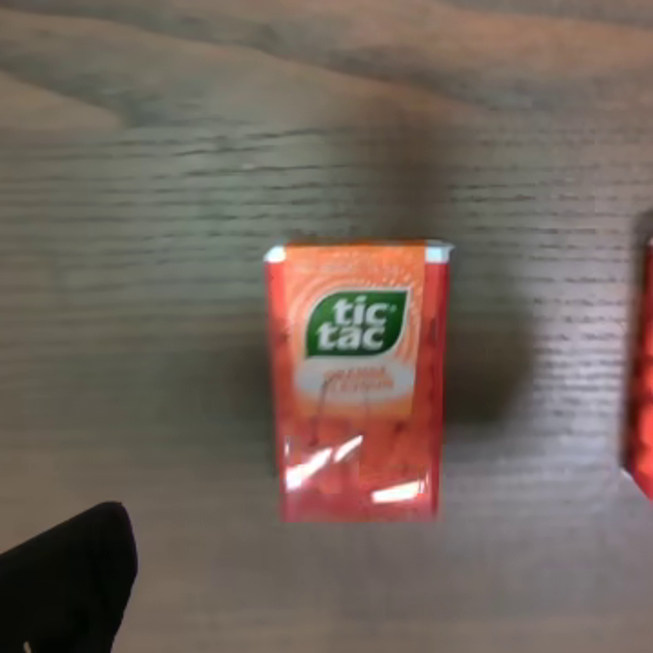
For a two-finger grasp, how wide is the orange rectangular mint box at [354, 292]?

3.6 cm

